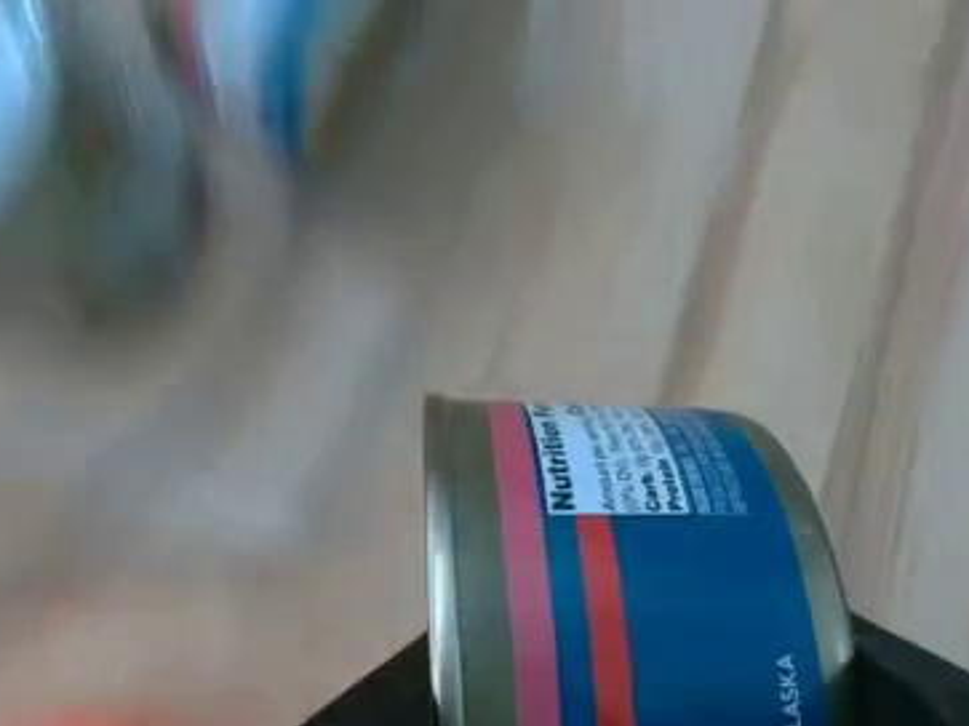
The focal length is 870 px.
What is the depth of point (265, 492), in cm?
22.7
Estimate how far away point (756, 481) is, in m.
0.092
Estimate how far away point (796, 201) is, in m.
0.229
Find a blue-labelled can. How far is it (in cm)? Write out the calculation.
Location: (633, 679)
Edges: (434, 683), (843, 674)
Apparent size = sqrt((843 - 434)**2 + (683 - 674)**2) = 409 px
Real size ~ 3.9 cm
Distance = focal length * real size / apparent size = 870 * 3.9 / 409 = 8.3 cm
